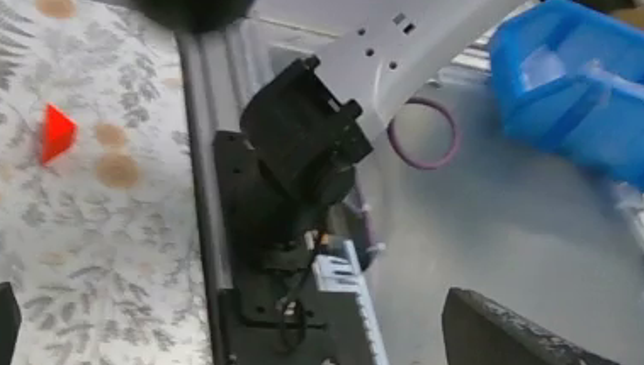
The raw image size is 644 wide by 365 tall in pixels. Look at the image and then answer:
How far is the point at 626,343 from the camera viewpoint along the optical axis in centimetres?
70.9

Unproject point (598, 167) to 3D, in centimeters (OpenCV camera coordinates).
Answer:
(31.8, -1.7, 89.3)

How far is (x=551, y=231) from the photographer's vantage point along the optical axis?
78.1 cm

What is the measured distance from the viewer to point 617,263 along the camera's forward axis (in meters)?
0.79

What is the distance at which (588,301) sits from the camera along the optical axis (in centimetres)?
72.7

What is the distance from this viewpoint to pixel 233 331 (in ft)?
1.72

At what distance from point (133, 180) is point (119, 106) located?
0.09 metres

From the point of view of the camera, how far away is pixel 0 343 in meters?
0.13

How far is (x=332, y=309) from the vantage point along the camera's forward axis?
57.9 cm

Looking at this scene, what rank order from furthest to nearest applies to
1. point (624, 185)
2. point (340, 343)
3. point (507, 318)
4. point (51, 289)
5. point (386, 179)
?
point (624, 185), point (386, 179), point (340, 343), point (51, 289), point (507, 318)

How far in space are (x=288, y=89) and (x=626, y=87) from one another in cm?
44.9

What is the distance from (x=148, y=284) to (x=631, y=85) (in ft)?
1.84

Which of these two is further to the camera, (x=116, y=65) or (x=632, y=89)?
(x=632, y=89)

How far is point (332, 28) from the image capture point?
87.6 centimetres

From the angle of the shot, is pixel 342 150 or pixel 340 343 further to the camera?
pixel 340 343

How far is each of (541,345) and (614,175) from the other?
849mm

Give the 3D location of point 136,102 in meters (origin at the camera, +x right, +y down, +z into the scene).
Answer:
(-0.170, -0.072, 0.652)

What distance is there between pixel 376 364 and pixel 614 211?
424mm

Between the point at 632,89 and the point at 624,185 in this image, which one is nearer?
the point at 632,89

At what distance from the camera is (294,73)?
1.691 ft

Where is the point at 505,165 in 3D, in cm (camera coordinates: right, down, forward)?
(19.6, -1.8, 82.8)

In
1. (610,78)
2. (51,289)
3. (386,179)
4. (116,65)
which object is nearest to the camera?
(51,289)

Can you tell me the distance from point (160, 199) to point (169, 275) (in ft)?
0.25
